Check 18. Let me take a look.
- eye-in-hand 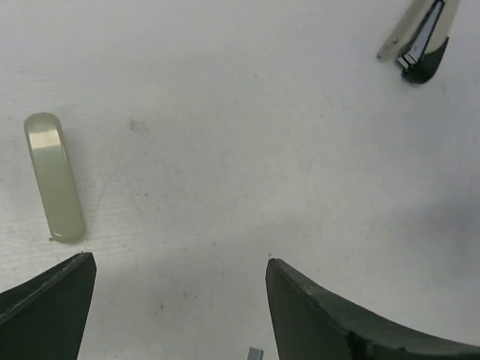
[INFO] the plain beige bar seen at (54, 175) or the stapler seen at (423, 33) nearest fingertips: The plain beige bar.
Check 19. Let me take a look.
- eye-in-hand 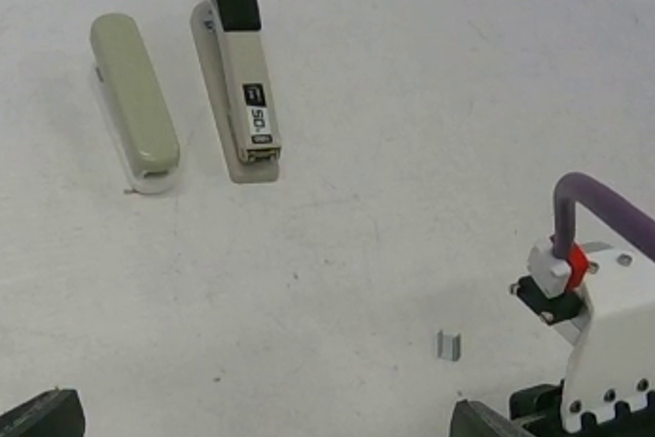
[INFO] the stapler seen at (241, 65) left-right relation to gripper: Left.
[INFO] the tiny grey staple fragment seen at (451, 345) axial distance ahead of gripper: 8.1 inches.
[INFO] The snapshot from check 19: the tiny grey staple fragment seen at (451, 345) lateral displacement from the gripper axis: Right: 4.1 inches.
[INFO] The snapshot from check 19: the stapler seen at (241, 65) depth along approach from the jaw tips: 13.3 inches.
